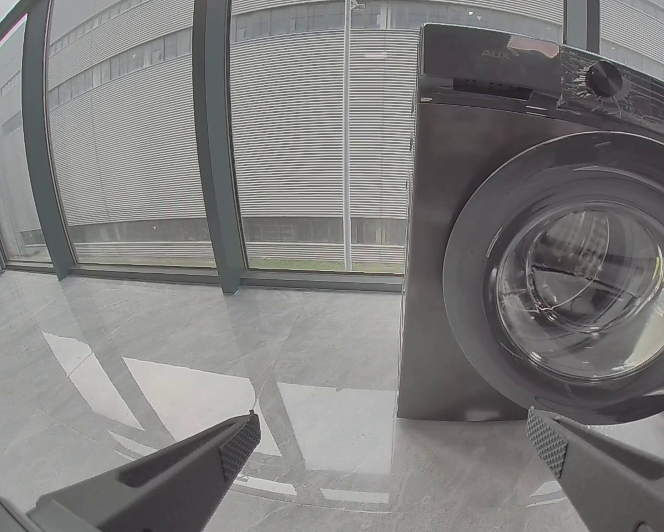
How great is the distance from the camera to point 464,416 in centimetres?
61.9

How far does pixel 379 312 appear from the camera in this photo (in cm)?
115.5

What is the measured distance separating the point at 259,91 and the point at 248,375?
3.595 feet

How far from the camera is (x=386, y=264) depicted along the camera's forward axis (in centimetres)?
131.7

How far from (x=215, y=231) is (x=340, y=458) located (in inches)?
40.59

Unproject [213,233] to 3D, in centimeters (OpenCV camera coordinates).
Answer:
(-52.9, -14.5, 126.1)

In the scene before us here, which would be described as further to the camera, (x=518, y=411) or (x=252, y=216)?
(x=252, y=216)

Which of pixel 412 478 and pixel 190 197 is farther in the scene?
pixel 190 197

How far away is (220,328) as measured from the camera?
111.7 cm

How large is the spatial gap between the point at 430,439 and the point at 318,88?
126.7 centimetres

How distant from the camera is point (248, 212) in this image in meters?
1.354

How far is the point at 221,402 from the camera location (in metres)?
0.781

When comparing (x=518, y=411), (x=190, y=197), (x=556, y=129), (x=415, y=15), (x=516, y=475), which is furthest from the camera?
(x=190, y=197)

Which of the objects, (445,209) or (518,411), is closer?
(445,209)

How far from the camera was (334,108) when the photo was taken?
42.55 inches

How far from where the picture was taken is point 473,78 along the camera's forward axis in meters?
0.330

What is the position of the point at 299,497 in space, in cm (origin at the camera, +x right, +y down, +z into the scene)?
(-9.0, 49.5, 51.9)

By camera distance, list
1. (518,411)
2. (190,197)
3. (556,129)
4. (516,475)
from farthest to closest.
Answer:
(190,197), (518,411), (516,475), (556,129)

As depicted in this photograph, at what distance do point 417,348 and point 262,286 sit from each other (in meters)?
1.007

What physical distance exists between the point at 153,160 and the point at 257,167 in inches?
22.31

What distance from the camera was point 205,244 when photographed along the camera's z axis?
1444 mm

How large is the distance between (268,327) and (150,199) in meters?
0.964

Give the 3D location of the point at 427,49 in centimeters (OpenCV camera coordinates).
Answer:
(12.4, -31.3, 33.7)
